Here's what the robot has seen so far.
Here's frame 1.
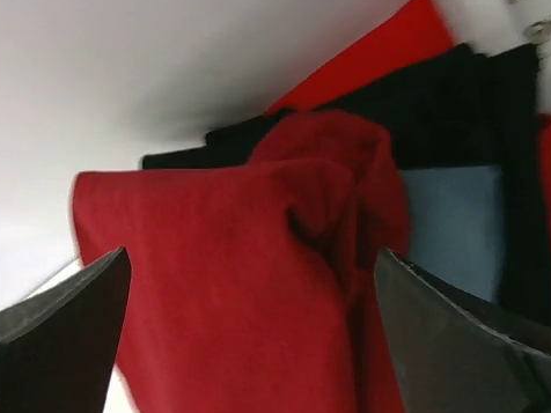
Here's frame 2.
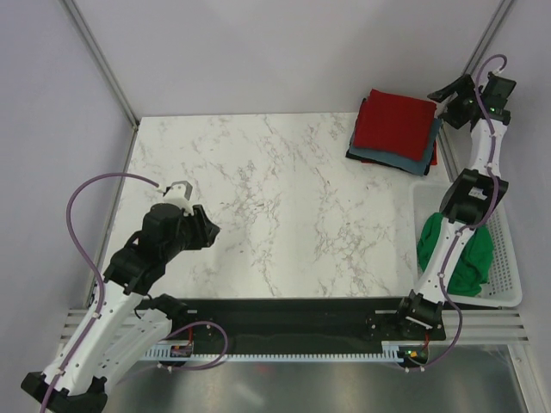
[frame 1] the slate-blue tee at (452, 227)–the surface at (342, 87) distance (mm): 171
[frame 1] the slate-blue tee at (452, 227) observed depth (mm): 184
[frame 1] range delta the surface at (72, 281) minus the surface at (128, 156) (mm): -283
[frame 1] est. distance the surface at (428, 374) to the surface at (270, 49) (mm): 245
